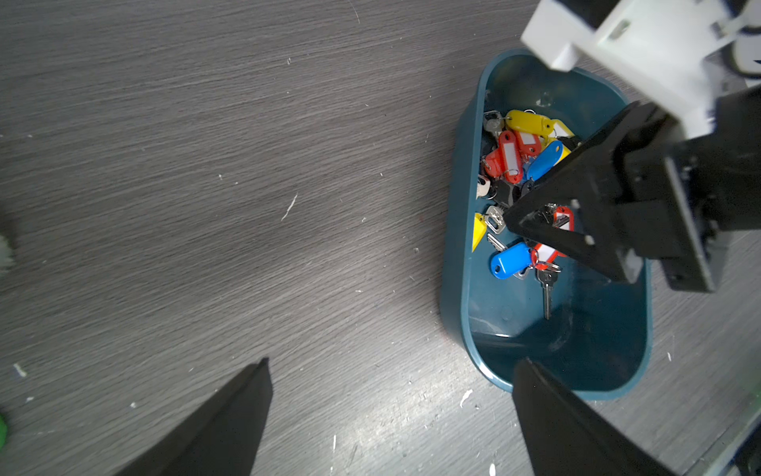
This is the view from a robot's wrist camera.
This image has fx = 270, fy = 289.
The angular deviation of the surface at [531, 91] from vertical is 6°.
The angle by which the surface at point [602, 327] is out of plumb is 1°.
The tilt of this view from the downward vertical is 14°.
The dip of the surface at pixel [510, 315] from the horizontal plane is 0°.
